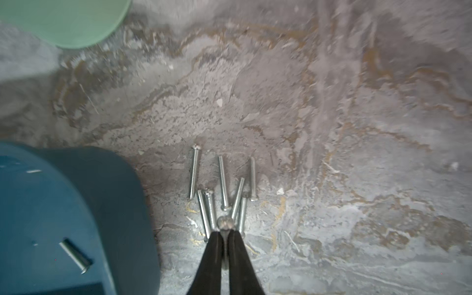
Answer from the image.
How far left/right, up/down and in/out from the fingertips is the thin silver-grey metal screw at (82, 262)? In centimetres, please. left 13.0 centimetres, then down 6.5 centimetres, then forward 2.5 centimetres
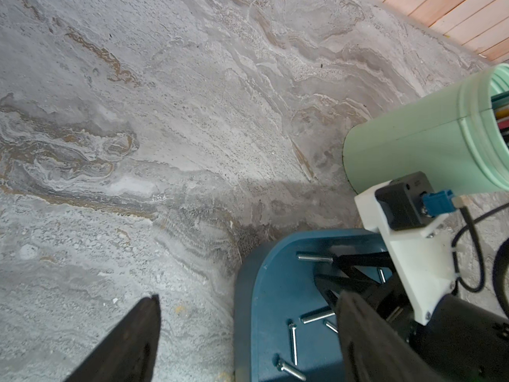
How far left/right, up/down and in/out from the fingertips is the screw at (282, 364)? In centimetres, please. right 3.1 centimetres, then down 17.7 centimetres, then forward 6.9 centimetres
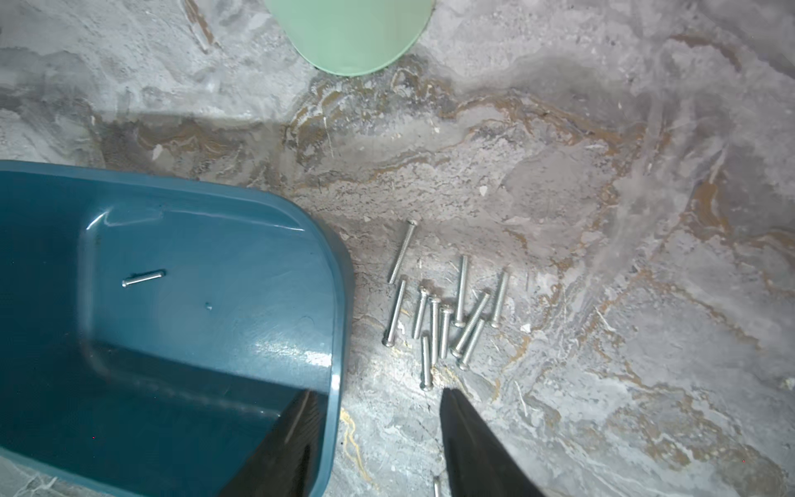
How far left/right, up/down and in/out from the fingertips is the thin silver-grey metal screw at (412, 223)? In centimetres, please. right 1.8 centimetres, then up 1.8 centimetres, then forward 10.9 centimetres
